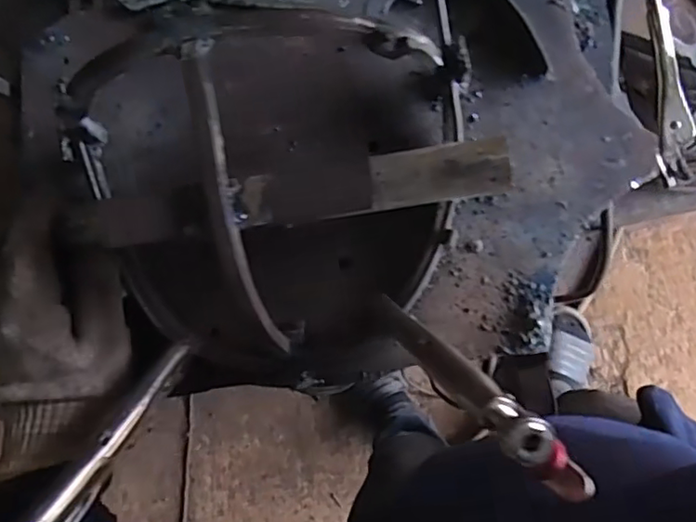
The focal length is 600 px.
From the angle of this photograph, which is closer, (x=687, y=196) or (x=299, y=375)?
(x=299, y=375)

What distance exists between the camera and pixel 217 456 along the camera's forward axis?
1.245 meters

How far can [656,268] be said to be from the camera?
3.705 feet

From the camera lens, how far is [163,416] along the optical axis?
124.7cm

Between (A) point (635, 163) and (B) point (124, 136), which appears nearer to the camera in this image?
(A) point (635, 163)

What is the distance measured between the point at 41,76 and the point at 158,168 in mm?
114

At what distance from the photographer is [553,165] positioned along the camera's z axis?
1.211ft

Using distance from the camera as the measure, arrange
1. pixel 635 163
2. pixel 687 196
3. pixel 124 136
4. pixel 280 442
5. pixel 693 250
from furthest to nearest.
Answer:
pixel 280 442, pixel 693 250, pixel 687 196, pixel 124 136, pixel 635 163

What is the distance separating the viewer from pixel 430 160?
0.334m

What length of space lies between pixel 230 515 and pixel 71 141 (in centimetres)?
104.0

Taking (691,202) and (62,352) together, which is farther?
(691,202)

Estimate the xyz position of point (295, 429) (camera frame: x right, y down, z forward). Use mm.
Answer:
(-105, 339, 1226)

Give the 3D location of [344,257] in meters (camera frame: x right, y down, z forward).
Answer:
(-0.002, -0.002, 0.389)

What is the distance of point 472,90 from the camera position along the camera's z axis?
1.247 feet

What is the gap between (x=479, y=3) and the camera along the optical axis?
0.379m

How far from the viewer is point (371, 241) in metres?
0.384

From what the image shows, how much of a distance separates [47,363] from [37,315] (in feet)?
0.090

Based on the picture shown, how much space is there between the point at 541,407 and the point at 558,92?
8.80 inches

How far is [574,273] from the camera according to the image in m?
1.155

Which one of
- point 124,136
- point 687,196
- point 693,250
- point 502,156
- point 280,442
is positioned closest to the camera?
point 502,156

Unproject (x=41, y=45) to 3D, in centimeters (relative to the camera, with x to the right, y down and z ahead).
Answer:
(-22.4, -15.7, 43.5)

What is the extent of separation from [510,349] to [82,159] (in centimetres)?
30.2

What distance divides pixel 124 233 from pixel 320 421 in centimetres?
96.6
